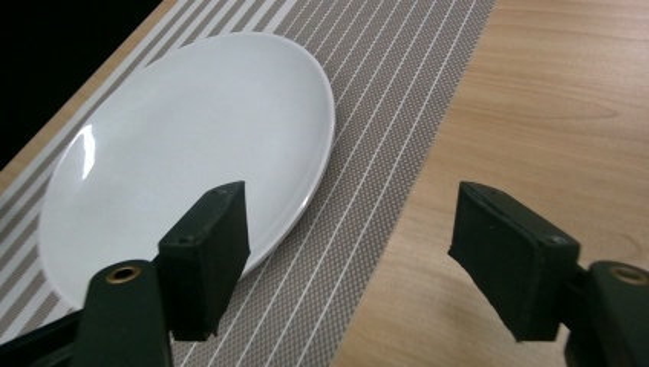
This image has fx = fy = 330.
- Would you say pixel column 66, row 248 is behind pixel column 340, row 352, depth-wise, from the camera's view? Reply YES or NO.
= YES.
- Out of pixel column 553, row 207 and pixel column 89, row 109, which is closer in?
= pixel column 553, row 207
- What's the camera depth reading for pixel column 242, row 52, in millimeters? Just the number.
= 248
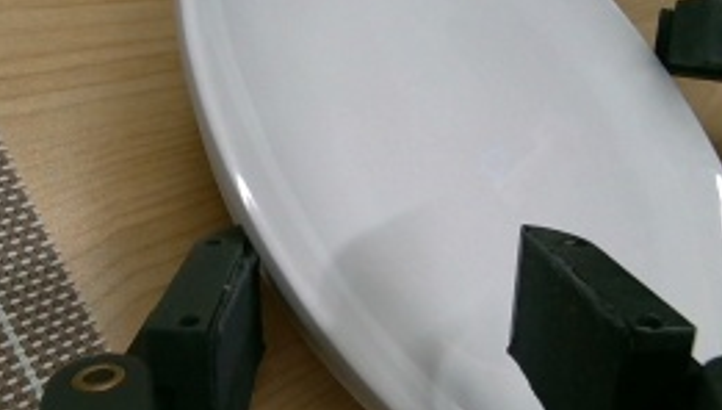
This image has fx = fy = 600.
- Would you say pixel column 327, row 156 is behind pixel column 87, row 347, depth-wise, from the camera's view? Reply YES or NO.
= YES.
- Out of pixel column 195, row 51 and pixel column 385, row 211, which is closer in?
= pixel column 195, row 51
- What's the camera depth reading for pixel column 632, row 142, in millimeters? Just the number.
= 227
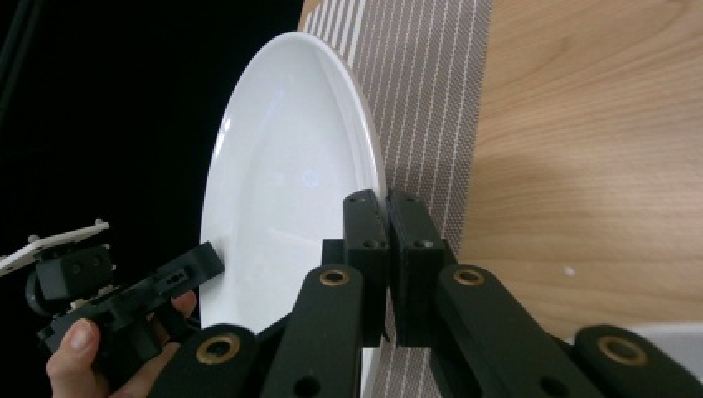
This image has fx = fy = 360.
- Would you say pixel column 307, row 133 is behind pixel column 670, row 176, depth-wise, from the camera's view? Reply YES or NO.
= YES.
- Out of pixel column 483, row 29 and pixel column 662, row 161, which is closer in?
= pixel column 662, row 161
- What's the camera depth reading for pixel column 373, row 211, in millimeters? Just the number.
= 90
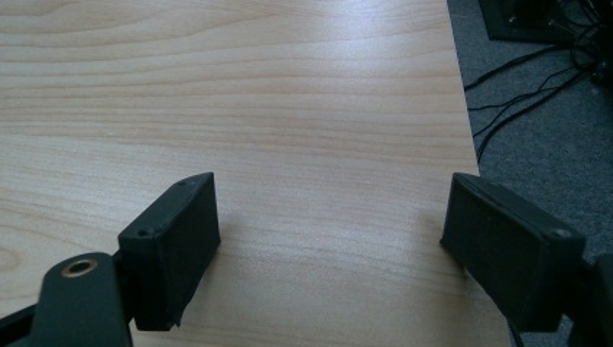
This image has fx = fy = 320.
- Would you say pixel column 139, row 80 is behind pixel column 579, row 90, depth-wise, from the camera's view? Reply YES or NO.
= NO.
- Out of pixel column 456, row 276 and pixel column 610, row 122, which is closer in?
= pixel column 456, row 276
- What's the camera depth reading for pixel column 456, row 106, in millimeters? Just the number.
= 132
